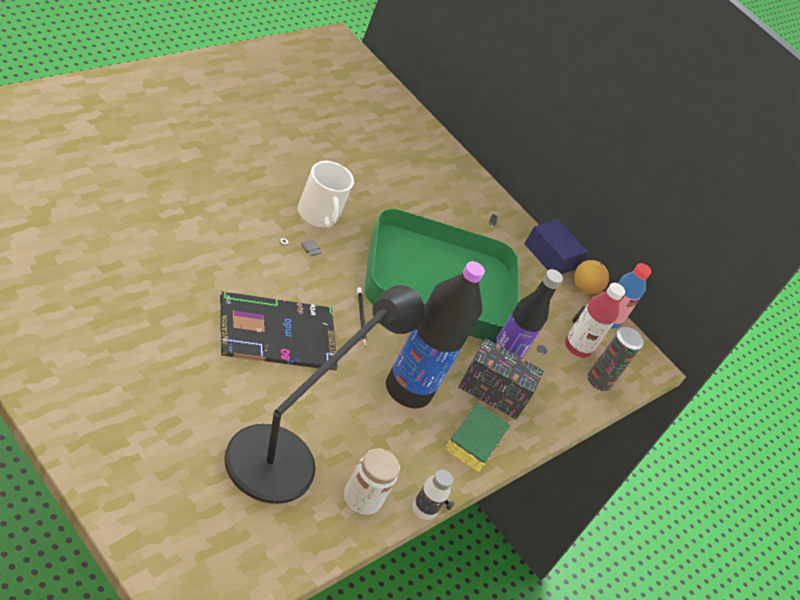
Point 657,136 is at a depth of 240 cm.
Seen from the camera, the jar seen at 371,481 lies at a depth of 184 cm.
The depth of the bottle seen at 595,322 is 225 cm.
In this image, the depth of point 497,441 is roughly 206 cm.
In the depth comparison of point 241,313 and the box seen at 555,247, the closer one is point 241,313.
